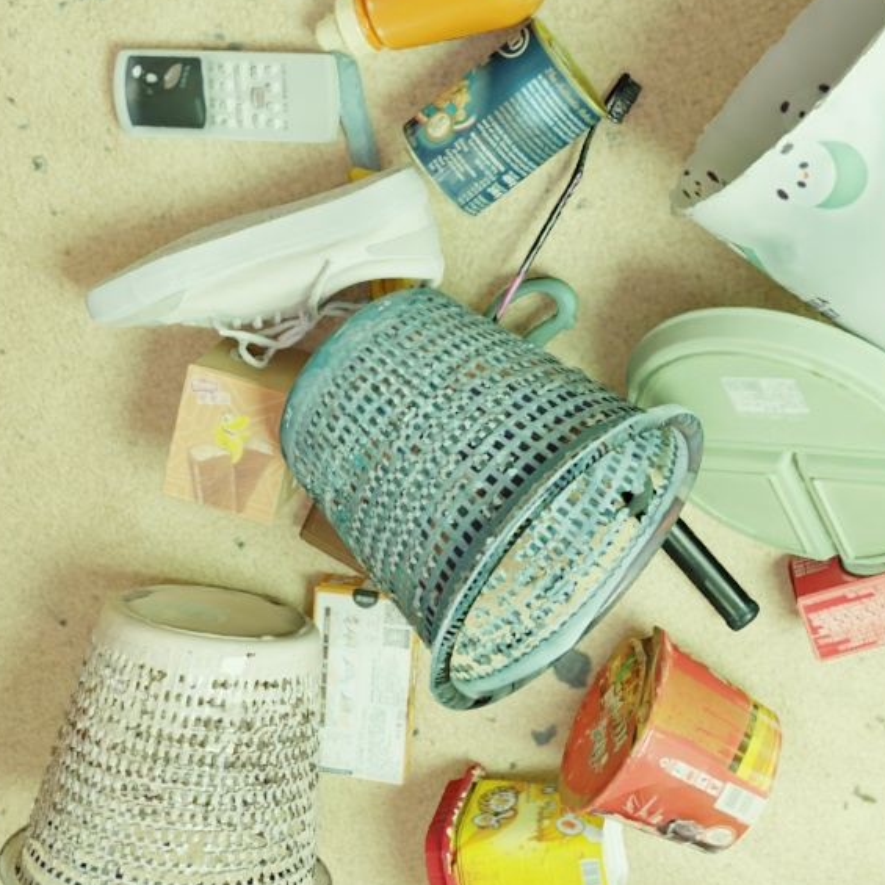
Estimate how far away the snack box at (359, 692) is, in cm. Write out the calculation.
Endpoints: (360, 579), (360, 779)
Real size ~ 14.6 cm
Size in pixels = 779 - 579 = 200 px
Focal length ~ 1440 px
Distance from the camera = focal length * real size / size in pixels = 1440 * 14.6 / 200 = 105.1 cm
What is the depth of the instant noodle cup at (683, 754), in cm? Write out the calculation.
Endpoints: (577, 710), (777, 768)
Real size ~ 14.3 cm
Size in pixels = sqrt((777 - 577)**2 + (768 - 710)**2) = 208 px
Distance from the camera = focal length * real size / size in pixels = 1440 * 14.3 / 208 = 99.0 cm
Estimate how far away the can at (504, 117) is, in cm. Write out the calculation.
Endpoints: (430, 179), (573, 62)
Real size ~ 11.6 cm
Size in pixels = sqrt((573 - 430)**2 + (179 - 62)**2) = 185 px
Distance from the camera = focal length * real size / size in pixels = 1440 * 11.6 / 185 = 90.3 cm
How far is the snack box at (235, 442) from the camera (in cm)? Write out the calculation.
Endpoints: (232, 340), (232, 513)
Real size ~ 11.7 cm
Size in pixels = 513 - 340 = 173 px
Distance from the camera = focal length * real size / size in pixels = 1440 * 11.7 / 173 = 97.4 cm
